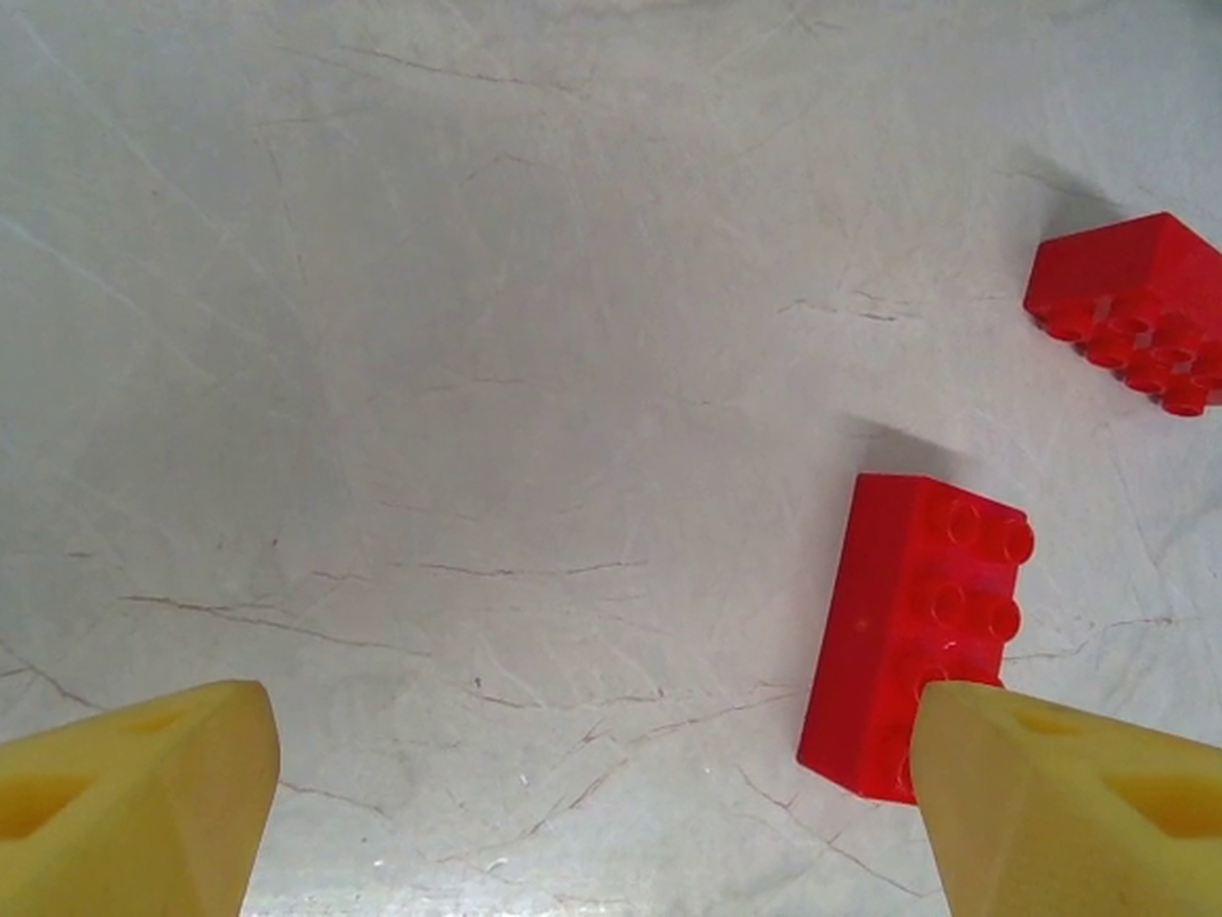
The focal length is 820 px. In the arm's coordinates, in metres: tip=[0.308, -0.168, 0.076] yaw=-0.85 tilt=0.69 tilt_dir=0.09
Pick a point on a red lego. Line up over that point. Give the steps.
Red lego: at (923, 612)
Where the gripper would land: (451, 644)
Offset right in the image ≈ 0.087 m
Offset up in the image ≈ 0.002 m
Image right, in the arm's axes = (cos(yaw), sin(yaw)) = (cos(-0.85), sin(-0.85)) = (0.660, -0.751)
Image up, in the arm's axes = (-sin(yaw), cos(yaw)) = (0.751, 0.660)
Move = offset right * image right + offset up * image up = 0.087 * (0.660, -0.751) + 0.002 * (0.751, 0.660) = (0.059, -0.064) m
Goal = tip + move = (0.308, -0.168) + (0.059, -0.064) = (0.367, -0.232) m
Distance to move = sqrt(0.059^2 + (-0.064)^2) = 0.087 m
Already lined up (within 0.02 m)? 0.087 >= 0.02, so no
